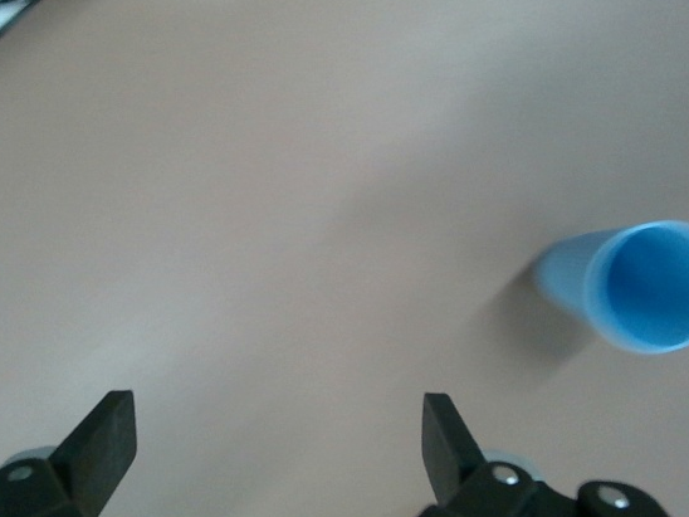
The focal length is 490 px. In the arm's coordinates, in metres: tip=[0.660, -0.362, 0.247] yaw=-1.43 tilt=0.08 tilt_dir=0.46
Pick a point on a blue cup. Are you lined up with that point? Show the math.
Blue cup: at (634, 282)
Going straight down, the gripper lands at: (305, 309)
Offset right in the picture ≈ 0.251 m
Offset up in the picture ≈ 0.022 m
Picture right, in the arm's axes = (cos(yaw), sin(yaw)) = (cos(-1.43), sin(-1.43)) = (0.140, -0.990)
Picture up, in the arm's axes = (-sin(yaw), cos(yaw)) = (0.990, 0.140)
Move = offset right × picture right + offset up × picture up = 0.251 × (0.140, -0.990) + 0.022 × (0.990, 0.140) = (0.057, -0.245) m
Goal = tip + move = (0.660, -0.362) + (0.057, -0.245) = (0.717, -0.607) m
Distance to move = √(0.057² + (-0.245)²) = 0.252 m
Lined up (within 0.02 m)? 0.252 ≥ 0.02, so no
